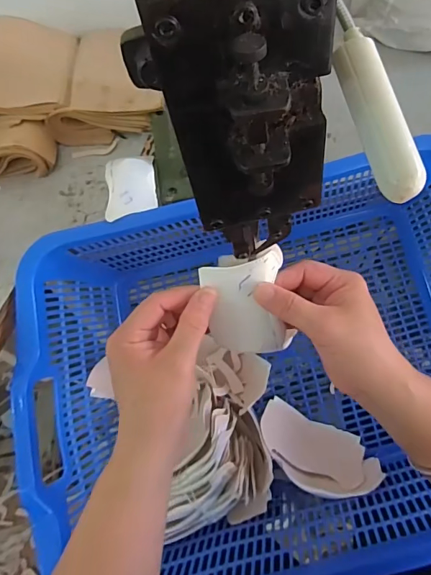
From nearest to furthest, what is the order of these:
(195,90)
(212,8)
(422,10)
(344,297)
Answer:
(212,8)
(195,90)
(344,297)
(422,10)

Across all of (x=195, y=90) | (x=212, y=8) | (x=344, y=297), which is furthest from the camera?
(x=344, y=297)

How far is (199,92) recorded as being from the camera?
167 millimetres

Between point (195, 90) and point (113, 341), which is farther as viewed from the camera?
point (113, 341)

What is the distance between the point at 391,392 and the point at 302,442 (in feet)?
0.98

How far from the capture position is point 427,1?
0.50 m

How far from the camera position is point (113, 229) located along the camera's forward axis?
50.4 centimetres

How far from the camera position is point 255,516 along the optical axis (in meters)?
0.56

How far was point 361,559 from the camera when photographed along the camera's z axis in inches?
17.80

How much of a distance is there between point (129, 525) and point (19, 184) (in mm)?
444

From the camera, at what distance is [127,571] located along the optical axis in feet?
1.10

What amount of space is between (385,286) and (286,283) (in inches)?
12.43

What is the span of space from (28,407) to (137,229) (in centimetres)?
20.5

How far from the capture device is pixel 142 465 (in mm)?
324

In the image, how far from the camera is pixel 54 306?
543 mm

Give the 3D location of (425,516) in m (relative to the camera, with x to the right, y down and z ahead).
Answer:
(0.216, 0.224, 0.461)

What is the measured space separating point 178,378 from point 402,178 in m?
0.21

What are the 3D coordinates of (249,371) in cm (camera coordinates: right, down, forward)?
(4.9, 10.2, 58.7)

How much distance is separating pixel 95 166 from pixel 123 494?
41.4 cm

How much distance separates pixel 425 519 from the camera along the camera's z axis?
0.46 metres

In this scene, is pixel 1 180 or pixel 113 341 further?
pixel 1 180

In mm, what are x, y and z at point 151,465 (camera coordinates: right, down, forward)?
(-40, 114, 329)

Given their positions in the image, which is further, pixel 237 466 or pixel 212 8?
pixel 237 466
